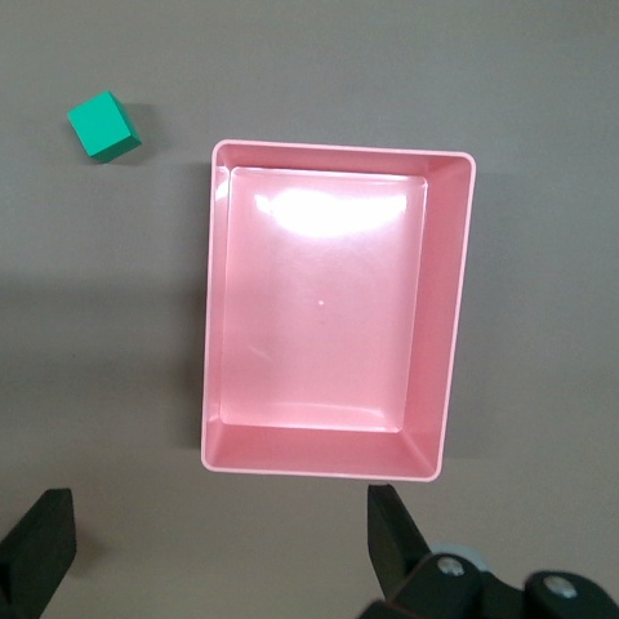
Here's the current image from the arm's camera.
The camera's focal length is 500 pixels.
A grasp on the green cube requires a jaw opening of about 53 millimetres.
